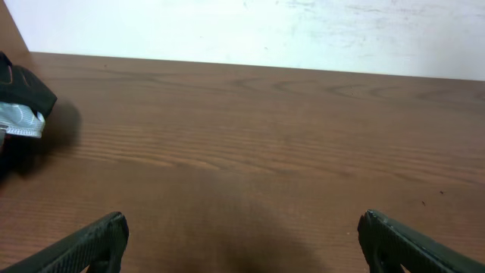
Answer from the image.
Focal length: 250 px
Find the depth of the black fabric @ x=24, y=91.
Options: 54 centimeters | 28 centimeters
=> 28 centimeters
Would the gripper have to move left or right to meet the black fabric @ x=24, y=91?
Options: left | right
=> left
